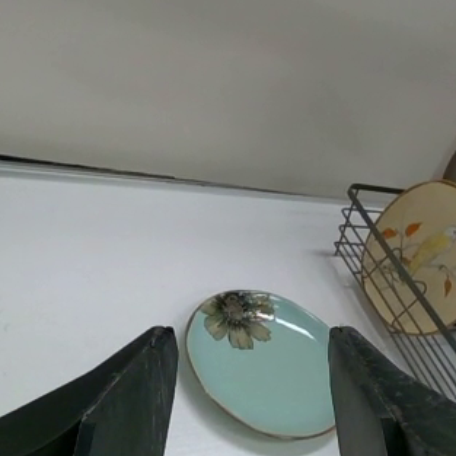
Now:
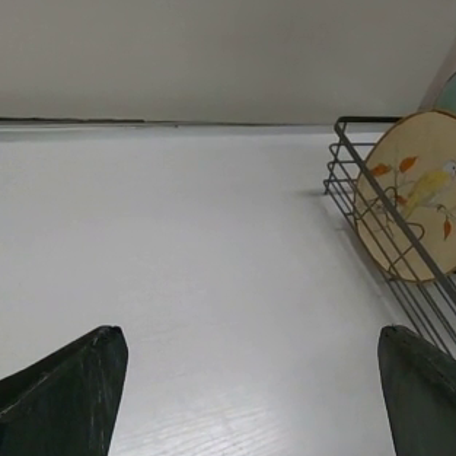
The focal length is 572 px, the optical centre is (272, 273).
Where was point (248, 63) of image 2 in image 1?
[272, 134]
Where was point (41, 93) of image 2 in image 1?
[88, 144]
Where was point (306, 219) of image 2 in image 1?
[317, 274]
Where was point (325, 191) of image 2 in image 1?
[336, 252]
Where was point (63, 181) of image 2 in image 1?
[100, 219]
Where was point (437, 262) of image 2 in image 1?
[440, 315]
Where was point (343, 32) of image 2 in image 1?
[358, 115]
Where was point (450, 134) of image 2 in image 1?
[452, 202]
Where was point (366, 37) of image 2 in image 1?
[378, 120]
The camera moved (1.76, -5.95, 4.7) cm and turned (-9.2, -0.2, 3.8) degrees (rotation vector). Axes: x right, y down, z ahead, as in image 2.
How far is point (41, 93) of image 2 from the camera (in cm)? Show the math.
In image 1: (88, 144)
Lens distortion: small
Corrected for the turn = (88, 144) rotated by (9.2, 0.2, -3.8) degrees = (69, 57)
Disparity in y = 57 − 93 = -36 px
Pixels from centre = 57 − 273 = -216 px
Depth = (focal length × move down − pixels from centre × move ahead) ÷ disparity = (572 × (-5.95) − (-216) × 4.7) ÷ (-36) = (-3403.4 − (-1015.2)) ÷ (-36) = -2388.2 ÷ (-36) = 66.3 cm
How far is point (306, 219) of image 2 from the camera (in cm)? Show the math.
In image 1: (317, 274)
Lens distortion: small
Corrected for the turn = (317, 274) rotated by (9.2, 0.2, -3.8) degrees = (317, 178)
Disparity in y = 178 − 219 = -41 px
Pixels from centre = 178 − 273 = -95 px
Depth = (focal length × move down − pixels from centre × move ahead) ÷ disparity = (572 × (-5.95) − (-95) × 4.7) ÷ (-41) = (-3403.4 − (-446.5)) ÷ (-41) = -2956.9 ÷ (-41) = 72.1 cm
